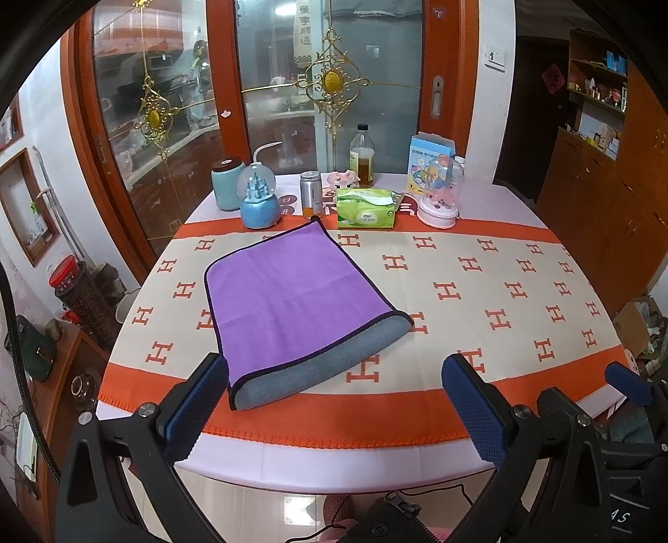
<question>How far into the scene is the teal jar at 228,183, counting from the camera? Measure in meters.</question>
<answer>0.624 meters from the camera.</answer>
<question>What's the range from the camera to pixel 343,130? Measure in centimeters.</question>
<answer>Roughly 78.0 centimeters from the viewpoint.</answer>
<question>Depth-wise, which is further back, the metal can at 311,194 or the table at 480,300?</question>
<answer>I'd go with the metal can.</answer>
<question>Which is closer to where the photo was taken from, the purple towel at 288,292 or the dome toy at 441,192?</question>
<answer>The purple towel is closer.</answer>
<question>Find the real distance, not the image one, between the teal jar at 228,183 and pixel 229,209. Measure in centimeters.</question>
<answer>Approximately 8.3 centimeters.</answer>
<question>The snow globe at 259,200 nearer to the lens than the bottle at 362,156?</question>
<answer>yes</answer>
